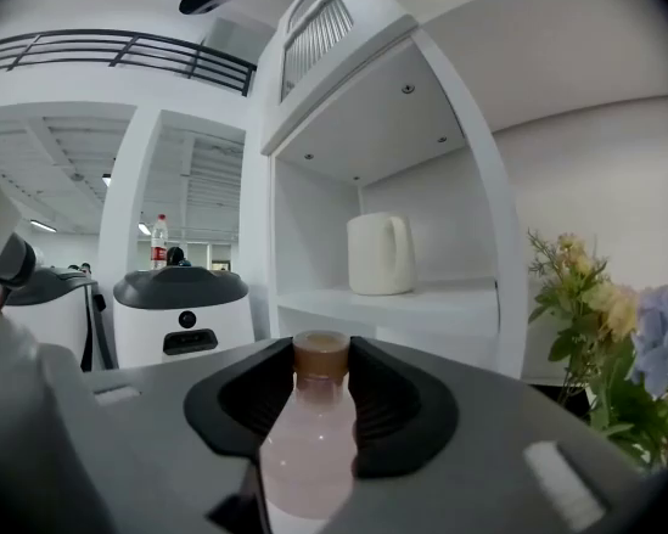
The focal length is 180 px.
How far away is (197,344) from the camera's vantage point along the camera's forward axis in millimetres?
468

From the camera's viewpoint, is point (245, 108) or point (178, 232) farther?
point (178, 232)

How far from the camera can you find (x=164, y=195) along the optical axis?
2232mm

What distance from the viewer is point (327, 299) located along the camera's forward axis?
0.691ft

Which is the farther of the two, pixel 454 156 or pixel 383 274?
pixel 454 156

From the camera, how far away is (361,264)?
21.2 cm

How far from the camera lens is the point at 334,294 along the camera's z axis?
0.807 feet

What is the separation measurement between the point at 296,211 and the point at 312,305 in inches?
6.79

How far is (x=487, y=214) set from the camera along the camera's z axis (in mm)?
251

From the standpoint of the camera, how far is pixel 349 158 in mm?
300

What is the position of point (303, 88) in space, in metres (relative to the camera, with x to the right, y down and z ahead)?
(-0.040, -0.243, 0.183)

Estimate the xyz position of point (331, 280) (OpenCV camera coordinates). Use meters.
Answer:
(-0.004, 0.025, 0.341)

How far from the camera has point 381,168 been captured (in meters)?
0.34

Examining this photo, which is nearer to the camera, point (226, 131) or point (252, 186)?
point (252, 186)

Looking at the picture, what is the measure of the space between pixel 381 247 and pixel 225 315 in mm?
577

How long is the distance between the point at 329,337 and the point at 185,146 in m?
2.45

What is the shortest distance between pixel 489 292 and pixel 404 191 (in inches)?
11.29

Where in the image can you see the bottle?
[312, 432]
